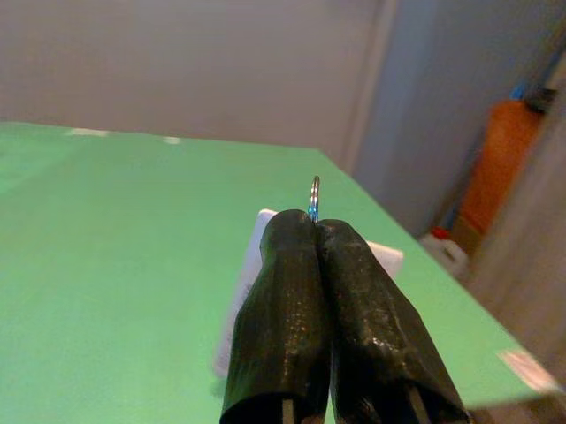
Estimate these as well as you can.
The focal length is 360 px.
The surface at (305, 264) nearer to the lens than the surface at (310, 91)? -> yep
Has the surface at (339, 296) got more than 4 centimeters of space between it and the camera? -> yep
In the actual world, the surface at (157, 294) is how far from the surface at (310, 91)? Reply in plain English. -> I get 74.3 centimeters.
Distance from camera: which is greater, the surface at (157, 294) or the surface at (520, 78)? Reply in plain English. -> The surface at (520, 78) is further away.
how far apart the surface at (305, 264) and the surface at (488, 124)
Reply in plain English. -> My estimate is 100.6 centimeters.
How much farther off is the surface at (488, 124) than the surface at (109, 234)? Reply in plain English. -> It's 63.0 centimeters farther away.
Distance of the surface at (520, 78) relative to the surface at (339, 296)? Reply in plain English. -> Looks like 105.0 centimeters.
